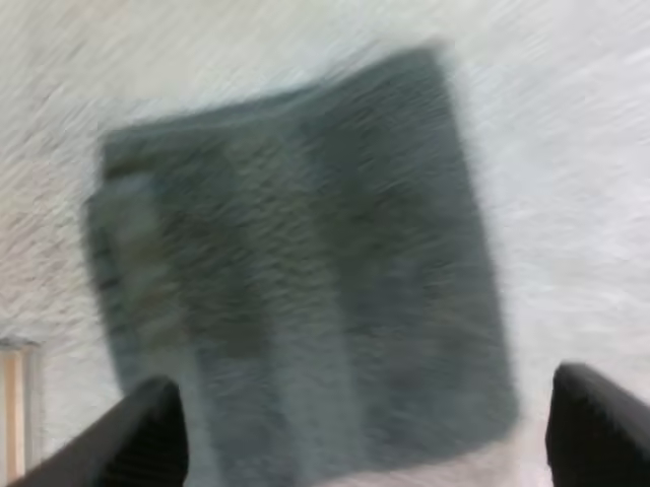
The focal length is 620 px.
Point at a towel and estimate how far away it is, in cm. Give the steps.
Location: (289, 256)
Endpoints: (111, 343), (486, 247)
Size in pixels = √((486 − 111)² + (343 − 247)²) = 387 px
Actual size ≈ 16.1 cm
Depth = focal length × actual size ÷ size in pixels = 620 × 16.1 ÷ 387 = 25.8 cm
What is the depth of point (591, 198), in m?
0.27
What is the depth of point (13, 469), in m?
0.25
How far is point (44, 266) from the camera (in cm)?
25.4
